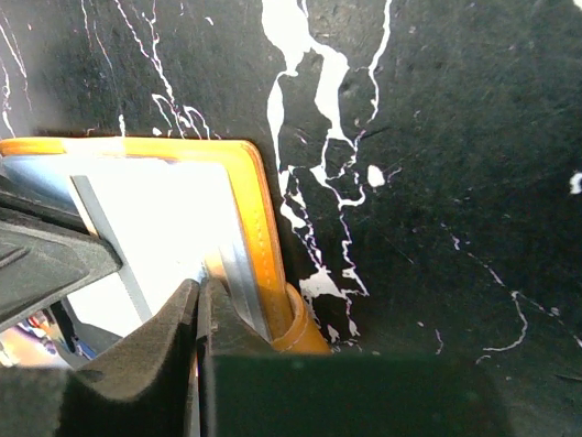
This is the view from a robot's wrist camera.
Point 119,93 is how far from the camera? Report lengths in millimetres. 143 millimetres
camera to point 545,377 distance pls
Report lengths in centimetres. 10.1 centimetres
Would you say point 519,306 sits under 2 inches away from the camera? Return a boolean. false
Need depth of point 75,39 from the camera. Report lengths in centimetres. 14.5 centimetres
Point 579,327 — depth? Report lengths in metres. 0.092 metres
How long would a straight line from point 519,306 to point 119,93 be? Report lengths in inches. 4.8 inches
